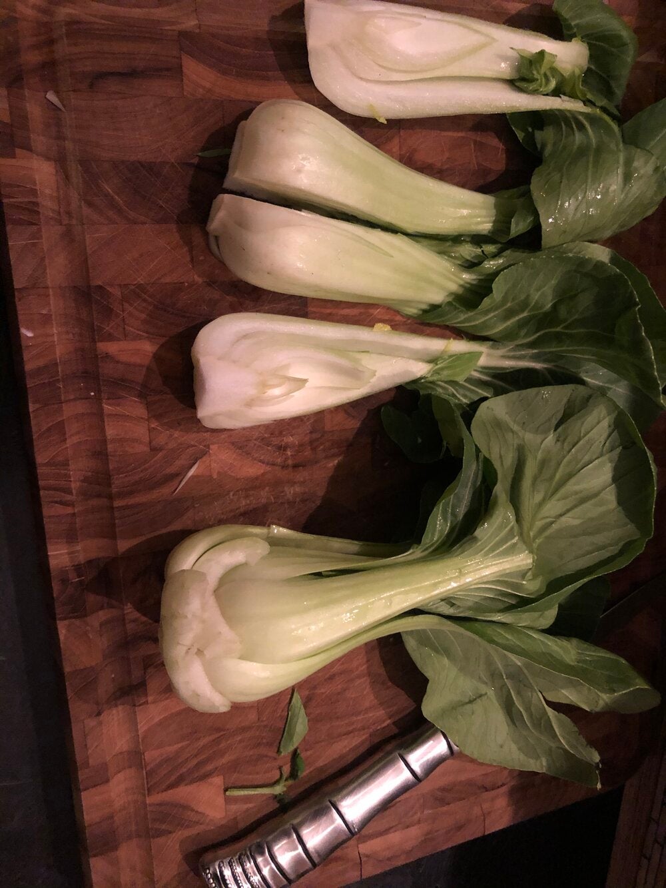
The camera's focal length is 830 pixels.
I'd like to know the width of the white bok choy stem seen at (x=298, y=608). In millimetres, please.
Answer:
Maybe 57 mm.
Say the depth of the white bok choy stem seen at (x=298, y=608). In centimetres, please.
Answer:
Depth: 32.3 cm.
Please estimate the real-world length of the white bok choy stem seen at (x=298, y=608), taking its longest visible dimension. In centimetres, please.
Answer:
That's around 15.0 cm.
